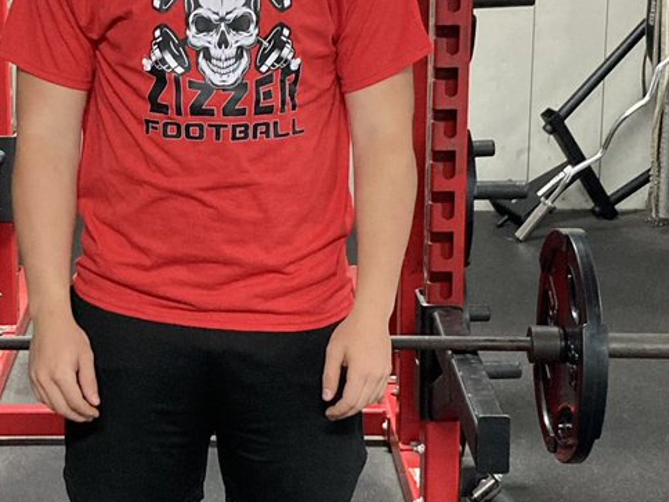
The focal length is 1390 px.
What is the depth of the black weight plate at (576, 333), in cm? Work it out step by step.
Endpoints: (570, 230), (570, 464)
Actual size: about 27.5 cm
Apparent size = 464 - 230 = 234 px
Distance = focal length * actual size / apparent size = 1390 * 27.5 / 234 = 163.4 cm
